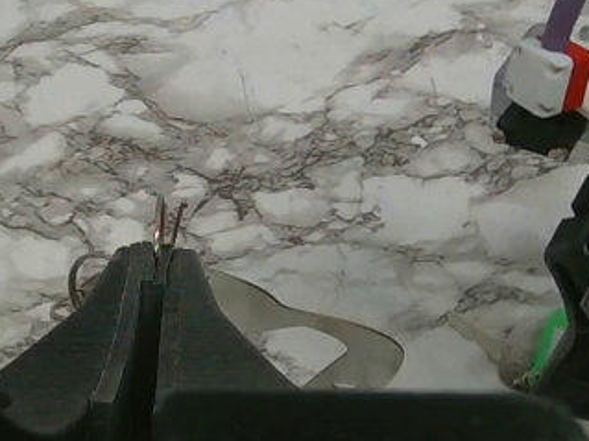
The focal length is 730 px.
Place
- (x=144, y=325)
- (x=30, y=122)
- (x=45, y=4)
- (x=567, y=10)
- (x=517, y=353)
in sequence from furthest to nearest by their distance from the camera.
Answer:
1. (x=45, y=4)
2. (x=30, y=122)
3. (x=517, y=353)
4. (x=567, y=10)
5. (x=144, y=325)

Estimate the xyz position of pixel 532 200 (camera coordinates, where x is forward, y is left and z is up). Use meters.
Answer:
(0.408, -0.126, 0.012)

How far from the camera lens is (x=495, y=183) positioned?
1.345ft

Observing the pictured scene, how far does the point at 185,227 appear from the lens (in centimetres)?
38.2

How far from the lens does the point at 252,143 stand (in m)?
0.406

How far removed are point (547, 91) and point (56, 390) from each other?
0.191m

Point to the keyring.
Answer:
(159,248)

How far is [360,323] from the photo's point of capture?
1.211 feet

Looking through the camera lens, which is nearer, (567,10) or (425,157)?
(567,10)

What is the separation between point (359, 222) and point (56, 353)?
31.2 cm

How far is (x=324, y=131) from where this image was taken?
0.414 metres

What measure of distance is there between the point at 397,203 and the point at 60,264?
0.182 metres

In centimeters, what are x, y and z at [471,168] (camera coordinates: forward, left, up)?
(41.2, -9.6, 2.9)

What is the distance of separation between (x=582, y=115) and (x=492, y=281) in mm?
167

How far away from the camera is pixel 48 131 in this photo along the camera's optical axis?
0.398m

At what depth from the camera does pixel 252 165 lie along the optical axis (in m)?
0.401

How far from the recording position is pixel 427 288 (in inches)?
15.00

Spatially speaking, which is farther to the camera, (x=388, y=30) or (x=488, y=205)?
(x=388, y=30)
